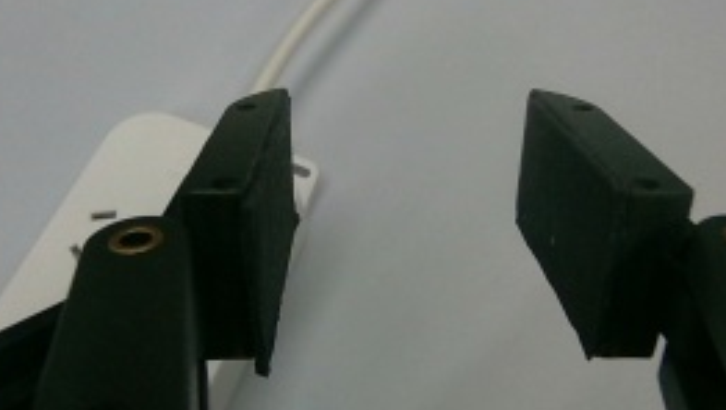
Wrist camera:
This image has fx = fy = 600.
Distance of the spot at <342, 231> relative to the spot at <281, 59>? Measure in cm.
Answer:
about 6.7 cm
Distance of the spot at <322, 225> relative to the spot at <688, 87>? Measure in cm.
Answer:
about 16.2 cm
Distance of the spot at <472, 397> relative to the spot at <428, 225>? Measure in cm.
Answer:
about 6.0 cm
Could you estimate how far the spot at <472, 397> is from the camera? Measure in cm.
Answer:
about 19.9 cm
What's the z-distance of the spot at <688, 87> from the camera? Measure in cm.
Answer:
about 24.4 cm
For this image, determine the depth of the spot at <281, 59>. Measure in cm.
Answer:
about 21.9 cm
